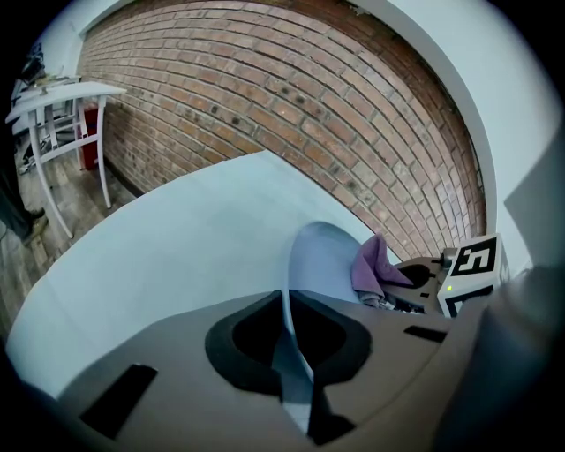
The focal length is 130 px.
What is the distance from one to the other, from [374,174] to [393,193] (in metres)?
0.127

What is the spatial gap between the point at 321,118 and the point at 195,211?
1.545 ft

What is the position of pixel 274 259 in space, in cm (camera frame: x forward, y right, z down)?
(14.7, -0.9, 4.0)

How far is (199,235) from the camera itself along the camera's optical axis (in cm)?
11.3

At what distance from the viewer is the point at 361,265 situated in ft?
0.580

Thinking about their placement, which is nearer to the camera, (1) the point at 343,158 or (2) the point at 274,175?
(2) the point at 274,175

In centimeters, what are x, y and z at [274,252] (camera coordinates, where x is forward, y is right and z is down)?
(15.3, -0.9, 3.2)

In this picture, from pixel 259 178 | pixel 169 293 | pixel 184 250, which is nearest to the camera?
pixel 169 293

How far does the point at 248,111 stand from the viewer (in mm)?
380

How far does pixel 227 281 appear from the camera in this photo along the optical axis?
116 millimetres

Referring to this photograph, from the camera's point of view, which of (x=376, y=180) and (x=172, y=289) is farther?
(x=376, y=180)

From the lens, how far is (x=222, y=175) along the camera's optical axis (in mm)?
192

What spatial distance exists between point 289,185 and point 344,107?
347 mm

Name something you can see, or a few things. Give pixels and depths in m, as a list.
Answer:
- plate (322, 259): 0.176 m

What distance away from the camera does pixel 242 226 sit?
15.2 centimetres

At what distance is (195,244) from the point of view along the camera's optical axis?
10.5 cm

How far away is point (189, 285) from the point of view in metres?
0.082

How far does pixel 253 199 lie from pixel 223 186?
4.8 cm
